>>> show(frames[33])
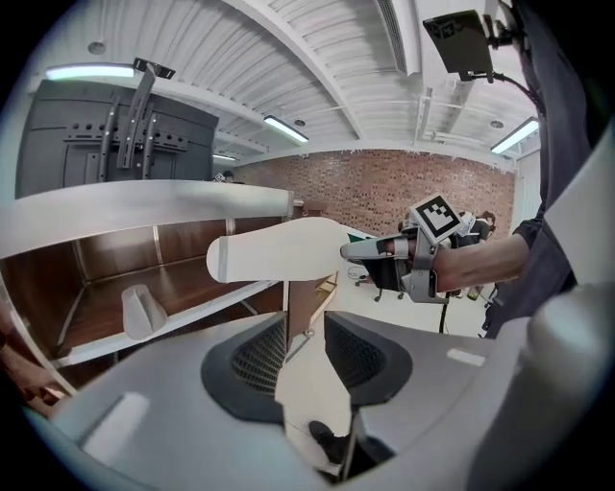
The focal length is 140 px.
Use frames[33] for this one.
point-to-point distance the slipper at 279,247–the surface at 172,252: 61cm
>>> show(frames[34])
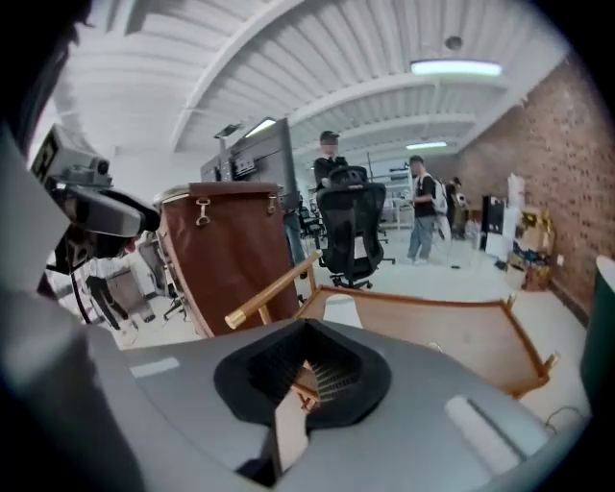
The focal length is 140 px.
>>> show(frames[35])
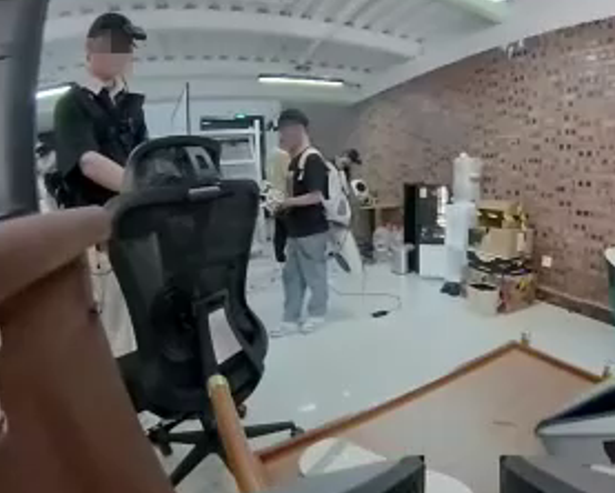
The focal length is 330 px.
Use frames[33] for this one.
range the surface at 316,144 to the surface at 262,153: 216cm
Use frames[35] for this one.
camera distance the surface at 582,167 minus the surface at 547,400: 154cm
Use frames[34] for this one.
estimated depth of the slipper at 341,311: 40cm
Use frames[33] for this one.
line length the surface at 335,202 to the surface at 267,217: 317cm
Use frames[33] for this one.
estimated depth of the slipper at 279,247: 25cm
